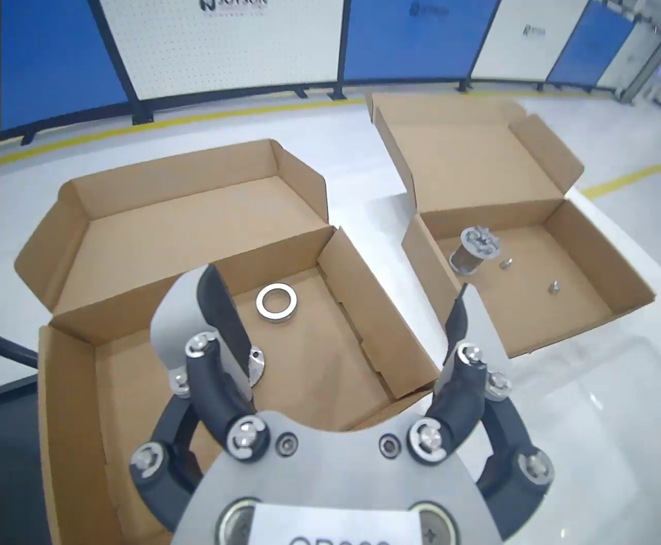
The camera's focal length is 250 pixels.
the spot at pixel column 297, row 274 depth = 14.2 inches
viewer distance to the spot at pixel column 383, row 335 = 11.0 inches
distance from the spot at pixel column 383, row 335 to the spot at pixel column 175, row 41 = 74.5 inches
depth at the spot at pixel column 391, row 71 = 73.9 inches
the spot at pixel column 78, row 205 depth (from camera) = 13.0 inches
